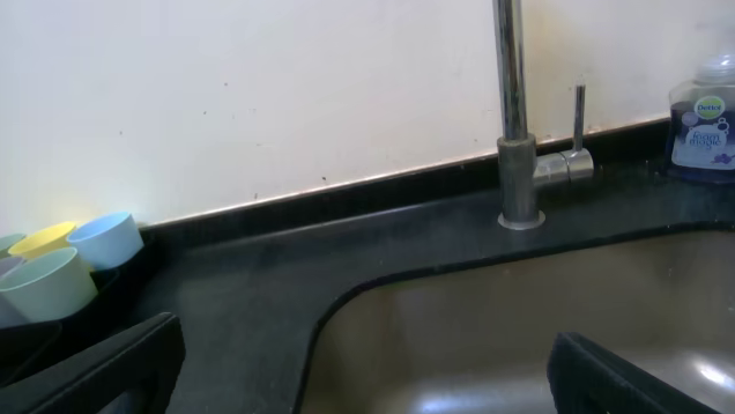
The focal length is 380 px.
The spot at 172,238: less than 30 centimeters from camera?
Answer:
no
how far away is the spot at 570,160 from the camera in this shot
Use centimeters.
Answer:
37.9 centimeters
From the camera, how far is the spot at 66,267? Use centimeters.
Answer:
39.6 centimeters
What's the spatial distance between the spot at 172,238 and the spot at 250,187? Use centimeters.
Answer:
14.0 centimeters
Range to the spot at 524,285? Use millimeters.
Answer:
378 millimeters
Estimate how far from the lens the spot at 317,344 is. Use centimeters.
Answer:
32.1 centimeters
